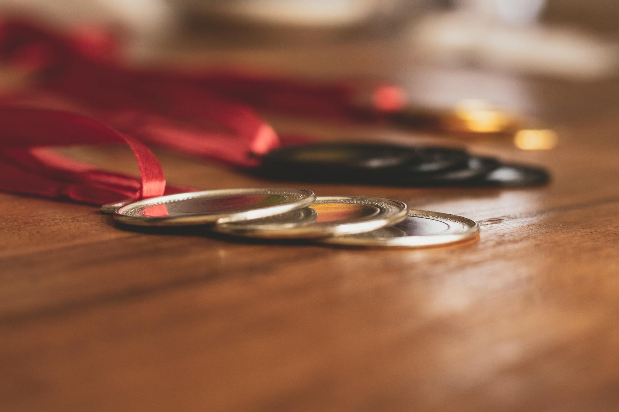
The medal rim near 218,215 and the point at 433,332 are 0.065 m apart.
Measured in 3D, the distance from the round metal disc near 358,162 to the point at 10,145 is 0.109 m.
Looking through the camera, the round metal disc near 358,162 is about 0.306 m away.
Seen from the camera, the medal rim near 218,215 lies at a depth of 0.238 m.
